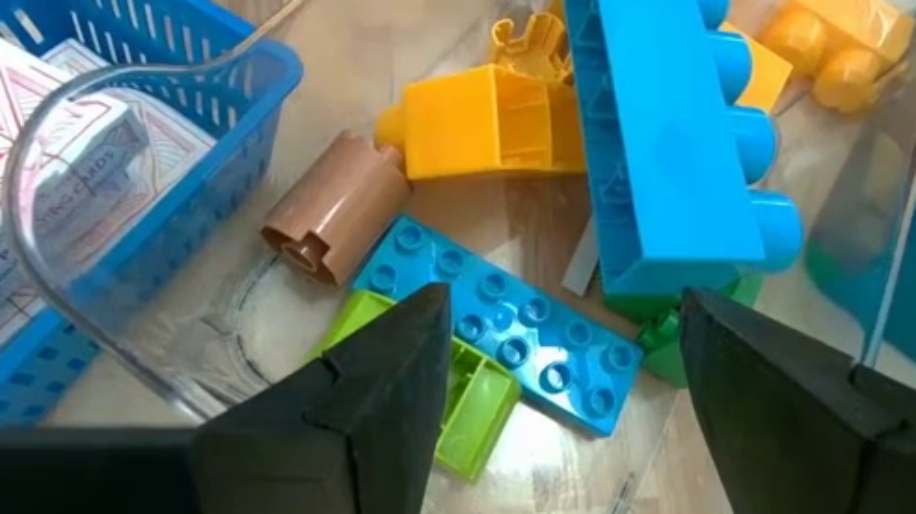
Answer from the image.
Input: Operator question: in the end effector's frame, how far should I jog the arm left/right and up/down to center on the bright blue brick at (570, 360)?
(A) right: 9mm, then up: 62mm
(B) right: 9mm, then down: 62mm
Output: B
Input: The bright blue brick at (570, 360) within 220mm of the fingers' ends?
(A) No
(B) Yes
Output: B
